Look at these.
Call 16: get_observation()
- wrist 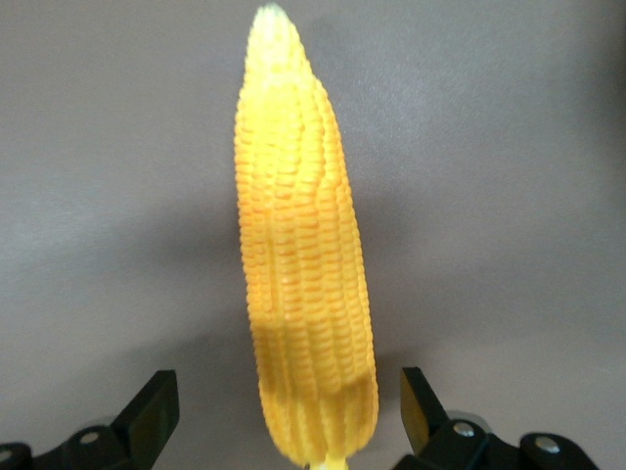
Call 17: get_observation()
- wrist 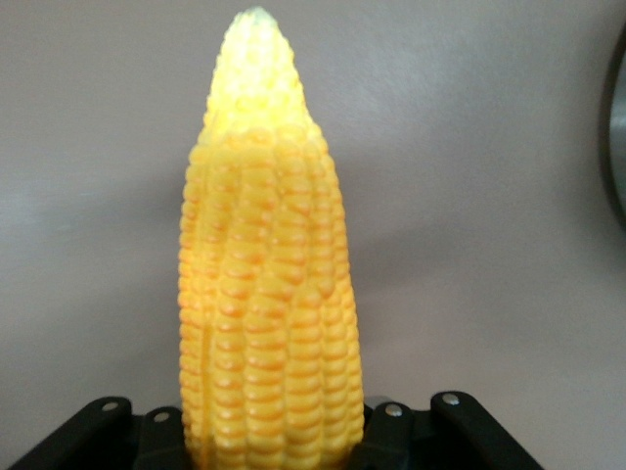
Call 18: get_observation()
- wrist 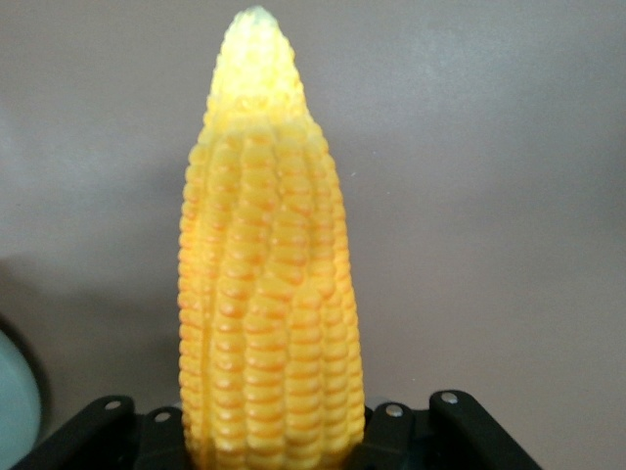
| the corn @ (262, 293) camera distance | 8.8 centimeters |
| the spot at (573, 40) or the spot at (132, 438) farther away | the spot at (573, 40) |
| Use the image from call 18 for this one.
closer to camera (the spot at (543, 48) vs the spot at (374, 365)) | the spot at (543, 48) |
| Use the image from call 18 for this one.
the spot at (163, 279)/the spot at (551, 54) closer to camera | the spot at (551, 54) |
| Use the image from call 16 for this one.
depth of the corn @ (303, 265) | 14.2 centimeters |
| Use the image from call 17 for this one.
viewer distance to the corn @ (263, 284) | 9.0 centimeters |
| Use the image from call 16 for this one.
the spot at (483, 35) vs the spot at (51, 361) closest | the spot at (483, 35) |
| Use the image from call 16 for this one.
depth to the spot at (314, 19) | 16.2 centimeters |
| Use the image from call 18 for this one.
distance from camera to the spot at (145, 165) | 33.6 centimeters |
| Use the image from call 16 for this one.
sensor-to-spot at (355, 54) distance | 16.4 centimeters |
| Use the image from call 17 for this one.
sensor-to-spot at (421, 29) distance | 19.1 centimeters |
